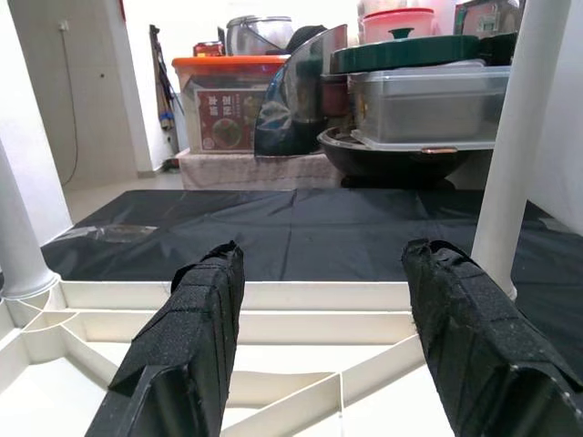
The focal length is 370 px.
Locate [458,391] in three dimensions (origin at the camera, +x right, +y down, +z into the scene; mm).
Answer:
(33, 35, 73)

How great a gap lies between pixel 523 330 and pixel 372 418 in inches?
9.25

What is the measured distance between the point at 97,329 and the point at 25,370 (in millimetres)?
61

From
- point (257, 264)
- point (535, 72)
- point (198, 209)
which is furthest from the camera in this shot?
point (198, 209)

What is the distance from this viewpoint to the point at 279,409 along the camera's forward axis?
0.820 feet

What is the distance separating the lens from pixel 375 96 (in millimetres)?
738

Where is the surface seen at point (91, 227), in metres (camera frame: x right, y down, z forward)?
(-0.345, 0.021, 0.627)

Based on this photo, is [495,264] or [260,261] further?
[260,261]

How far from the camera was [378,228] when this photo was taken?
59.0cm

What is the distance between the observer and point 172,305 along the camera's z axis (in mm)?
73

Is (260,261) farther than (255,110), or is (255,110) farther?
(255,110)

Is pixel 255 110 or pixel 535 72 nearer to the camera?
pixel 535 72

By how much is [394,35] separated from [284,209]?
0.473 metres

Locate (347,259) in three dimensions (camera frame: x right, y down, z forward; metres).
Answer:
(0.073, 0.060, 0.499)

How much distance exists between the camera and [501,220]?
340 millimetres

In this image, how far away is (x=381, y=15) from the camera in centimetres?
108.1

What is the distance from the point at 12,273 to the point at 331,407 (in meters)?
0.330

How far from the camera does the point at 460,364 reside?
72 millimetres

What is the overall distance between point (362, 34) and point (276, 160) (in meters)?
0.512

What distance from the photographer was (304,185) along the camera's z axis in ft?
3.640

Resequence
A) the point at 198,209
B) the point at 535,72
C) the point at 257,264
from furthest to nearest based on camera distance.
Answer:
the point at 198,209, the point at 257,264, the point at 535,72

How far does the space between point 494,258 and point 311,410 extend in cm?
22.5

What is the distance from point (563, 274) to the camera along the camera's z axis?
464 millimetres
